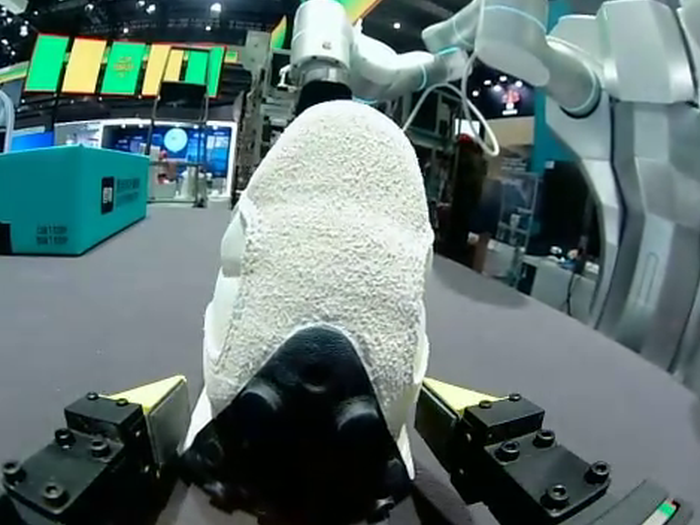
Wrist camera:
Measured from the camera, point 455,117 is 2.8 meters away.
From the viewpoint of this photo, point 266,124 is 2.2 meters away.
The photo places point 508,90 at a depth of 4.1 meters.
Of the shoe near 329,242 and point 576,143, the more distant from the viewpoint is point 576,143.
